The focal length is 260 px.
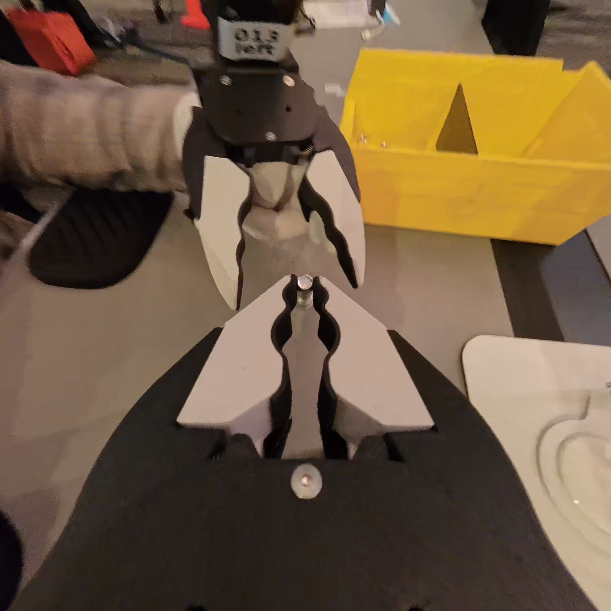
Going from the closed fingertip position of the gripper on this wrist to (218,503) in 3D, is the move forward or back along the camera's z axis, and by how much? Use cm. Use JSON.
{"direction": "back", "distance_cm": 10.6}

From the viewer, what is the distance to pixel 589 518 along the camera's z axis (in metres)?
0.18

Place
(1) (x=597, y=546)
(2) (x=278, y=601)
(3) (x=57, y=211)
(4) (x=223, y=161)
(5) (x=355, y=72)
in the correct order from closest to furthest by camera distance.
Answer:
(2) (x=278, y=601) < (4) (x=223, y=161) < (1) (x=597, y=546) < (3) (x=57, y=211) < (5) (x=355, y=72)

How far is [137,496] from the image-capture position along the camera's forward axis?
0.166 ft

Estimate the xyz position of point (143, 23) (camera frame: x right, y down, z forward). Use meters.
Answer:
(-1.665, -2.906, 2.638)

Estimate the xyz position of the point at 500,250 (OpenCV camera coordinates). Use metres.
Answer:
(0.235, -0.066, 0.308)

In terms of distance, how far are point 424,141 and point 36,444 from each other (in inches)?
23.14

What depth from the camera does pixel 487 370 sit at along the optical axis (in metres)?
0.24

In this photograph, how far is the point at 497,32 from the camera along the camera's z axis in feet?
2.92

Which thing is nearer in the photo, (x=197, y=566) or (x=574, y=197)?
(x=197, y=566)

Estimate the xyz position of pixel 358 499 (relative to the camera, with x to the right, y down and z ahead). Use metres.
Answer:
(0.010, 0.036, 0.047)

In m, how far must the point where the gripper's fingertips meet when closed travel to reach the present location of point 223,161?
0.09

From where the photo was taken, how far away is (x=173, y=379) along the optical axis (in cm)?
7.5

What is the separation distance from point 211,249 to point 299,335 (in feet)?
0.45

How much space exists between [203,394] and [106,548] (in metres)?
0.03

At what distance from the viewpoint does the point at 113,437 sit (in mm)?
61

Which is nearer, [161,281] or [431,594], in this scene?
[431,594]

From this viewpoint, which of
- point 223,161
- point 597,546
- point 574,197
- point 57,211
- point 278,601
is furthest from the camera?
point 57,211

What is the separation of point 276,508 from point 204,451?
0.071ft

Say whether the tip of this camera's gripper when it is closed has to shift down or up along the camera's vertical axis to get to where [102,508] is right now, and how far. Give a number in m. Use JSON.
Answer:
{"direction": "down", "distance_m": 0.054}

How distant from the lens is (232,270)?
147 millimetres

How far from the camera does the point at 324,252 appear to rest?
310mm

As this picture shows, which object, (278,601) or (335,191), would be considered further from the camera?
(335,191)

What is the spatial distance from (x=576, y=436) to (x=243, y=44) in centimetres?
36.2

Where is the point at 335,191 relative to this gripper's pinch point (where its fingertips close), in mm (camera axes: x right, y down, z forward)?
(19, -61, 17)

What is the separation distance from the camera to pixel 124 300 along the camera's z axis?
0.28 metres

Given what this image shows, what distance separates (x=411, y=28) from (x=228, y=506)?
118.7 cm
